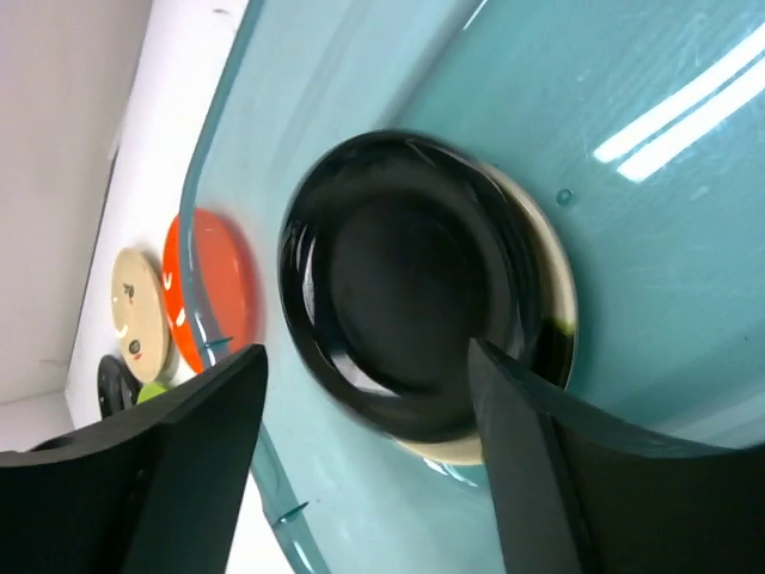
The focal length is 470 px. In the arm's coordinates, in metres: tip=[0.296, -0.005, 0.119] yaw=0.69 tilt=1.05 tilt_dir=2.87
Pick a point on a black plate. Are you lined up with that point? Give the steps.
Black plate: at (399, 318)
Where the gripper would land if it went straight down: (452, 333)
Error right in the picture: about -0.024 m
Error up in the picture: about 0.004 m
Picture right, in the arm's axes = (cos(yaw), sin(yaw)) = (cos(0.69), sin(0.69)) = (0.771, 0.637)
Picture up, in the arm's axes = (-sin(yaw), cos(yaw)) = (-0.637, 0.771)
Move = error right * picture right + error up * picture up = -0.024 * (0.771, 0.637) + 0.004 * (-0.637, 0.771) = (-0.021, -0.012) m
New position = tip + move = (0.296, -0.005) + (-0.021, -0.012) = (0.275, -0.017) m
Distance to move = sqrt((-0.021)^2 + (-0.012)^2) = 0.024 m
Lined up (within 0.02 m)? 0.024 >= 0.02, so no
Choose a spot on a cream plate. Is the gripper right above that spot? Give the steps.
Cream plate: at (560, 293)
Where the gripper would land if it went straight down: (452, 333)
Error right in the picture: about 0.031 m
Error up in the picture: about 0.015 m
Picture right, in the arm's axes = (cos(yaw), sin(yaw)) = (cos(0.69), sin(0.69)) = (0.771, 0.637)
Picture up, in the arm's axes = (-sin(yaw), cos(yaw)) = (-0.637, 0.771)
Move = error right * picture right + error up * picture up = 0.031 * (0.771, 0.637) + 0.015 * (-0.637, 0.771) = (0.014, 0.031) m
New position = tip + move = (0.296, -0.005) + (0.014, 0.031) = (0.310, 0.026) m
Distance to move = sqrt(0.014^2 + 0.031^2) = 0.034 m
Lined up (within 0.02 m)? 0.034 >= 0.02, so no
